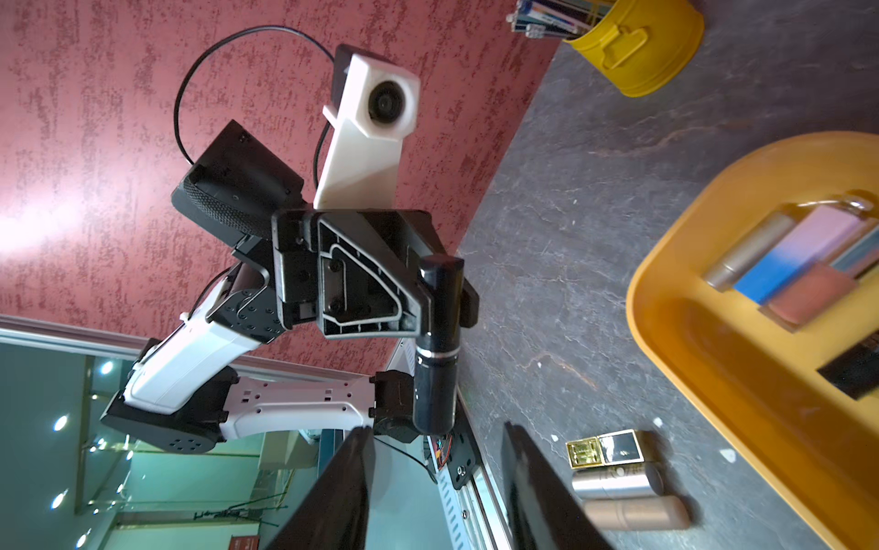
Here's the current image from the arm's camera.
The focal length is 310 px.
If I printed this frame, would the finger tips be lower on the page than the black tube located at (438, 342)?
yes
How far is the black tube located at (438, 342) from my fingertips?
about 3.9 cm
